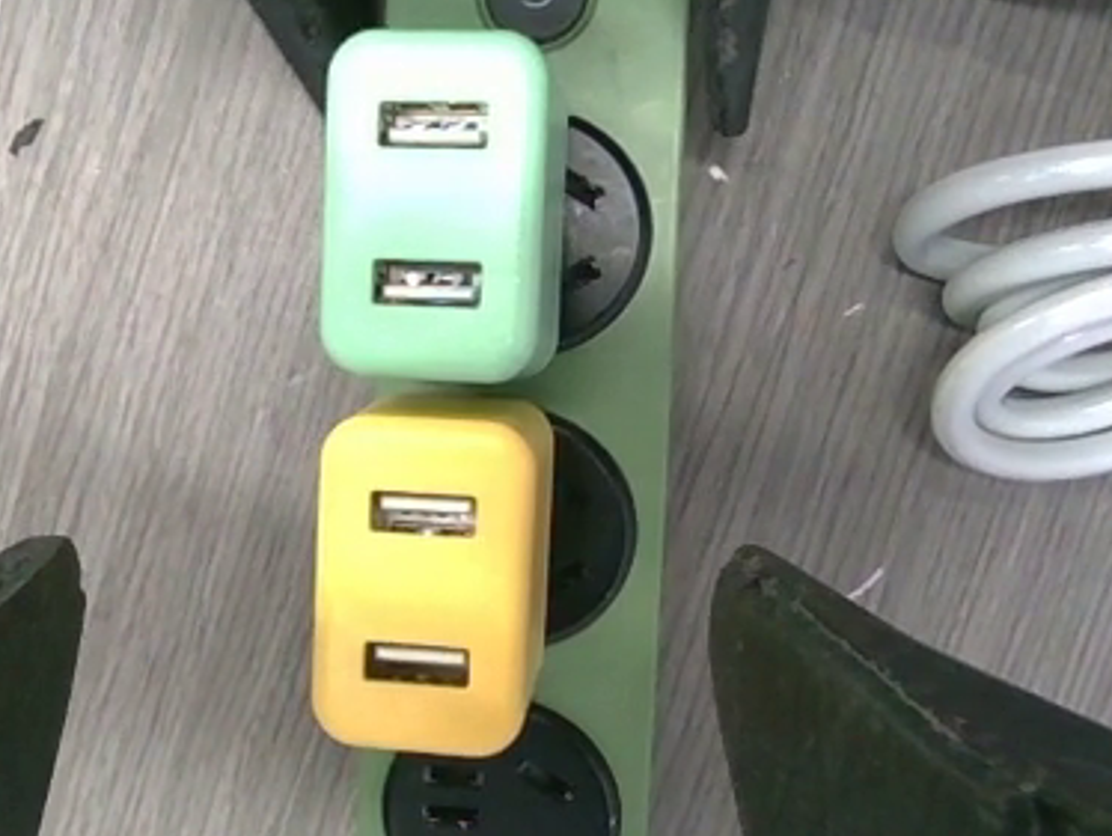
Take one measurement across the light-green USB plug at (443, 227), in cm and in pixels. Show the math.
Actual size ≈ 4.0 cm
Edges: (443, 31), (443, 382)
Apparent size = 382 - 31 = 351 px
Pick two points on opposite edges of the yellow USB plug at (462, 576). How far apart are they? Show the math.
Actual size ≈ 2.7 cm
Edges: (315, 569), (544, 581)
Apparent size = √((544 - 315)² + (581 - 569)²) = 229 px
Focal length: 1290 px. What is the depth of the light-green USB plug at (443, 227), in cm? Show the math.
Depth = focal length × actual size / apparent size = 1290 × 4.0 / 351 = 14.7 cm
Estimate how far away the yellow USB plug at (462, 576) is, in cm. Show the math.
Depth = focal length × actual size / apparent size = 1290 × 2.7 / 229 = 15.2 cm
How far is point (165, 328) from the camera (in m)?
0.225
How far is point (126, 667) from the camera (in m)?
0.230
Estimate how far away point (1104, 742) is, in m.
0.088
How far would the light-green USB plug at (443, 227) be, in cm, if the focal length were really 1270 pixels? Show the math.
Depth = focal length × actual size / apparent size = 1270 × 4.0 / 351 = 14.5 cm
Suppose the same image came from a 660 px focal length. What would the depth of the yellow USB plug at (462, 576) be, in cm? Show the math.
Depth = focal length × actual size / apparent size = 660 × 2.7 / 229 = 7.8 cm
